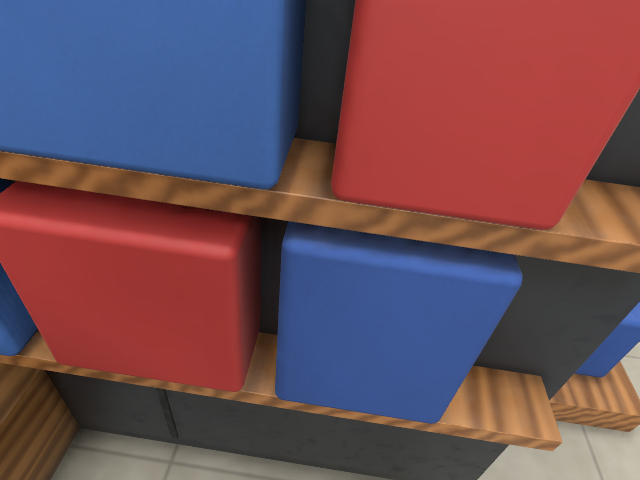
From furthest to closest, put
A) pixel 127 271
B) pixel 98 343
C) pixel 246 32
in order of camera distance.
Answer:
pixel 98 343 → pixel 127 271 → pixel 246 32

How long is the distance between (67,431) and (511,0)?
1.312 metres

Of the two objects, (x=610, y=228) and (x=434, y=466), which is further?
(x=434, y=466)

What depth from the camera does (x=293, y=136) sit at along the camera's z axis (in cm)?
46.6

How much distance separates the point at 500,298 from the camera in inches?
18.01

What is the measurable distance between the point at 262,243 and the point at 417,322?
0.842ft

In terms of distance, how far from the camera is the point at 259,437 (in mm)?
1052

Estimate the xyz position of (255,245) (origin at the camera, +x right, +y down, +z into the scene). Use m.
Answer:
(-0.091, 0.008, 0.582)

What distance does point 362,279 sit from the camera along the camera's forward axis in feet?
1.520

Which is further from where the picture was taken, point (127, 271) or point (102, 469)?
point (102, 469)

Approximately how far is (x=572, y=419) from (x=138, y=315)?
1341 millimetres

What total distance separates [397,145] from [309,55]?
163 mm

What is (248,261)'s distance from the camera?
548 millimetres

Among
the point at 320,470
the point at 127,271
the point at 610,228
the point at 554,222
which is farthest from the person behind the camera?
the point at 320,470

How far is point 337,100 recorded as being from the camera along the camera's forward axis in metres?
0.468

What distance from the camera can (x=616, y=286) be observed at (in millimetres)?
596

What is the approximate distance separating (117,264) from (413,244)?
350 millimetres

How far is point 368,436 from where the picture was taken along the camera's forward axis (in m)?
0.980

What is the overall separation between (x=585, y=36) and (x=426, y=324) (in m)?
0.328

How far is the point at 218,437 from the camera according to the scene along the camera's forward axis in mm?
1080

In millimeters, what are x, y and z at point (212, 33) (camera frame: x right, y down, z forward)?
(-82, -157, 314)

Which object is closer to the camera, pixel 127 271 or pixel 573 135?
pixel 573 135

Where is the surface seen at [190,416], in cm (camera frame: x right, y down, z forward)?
(-32.0, 43.6, 102.1)
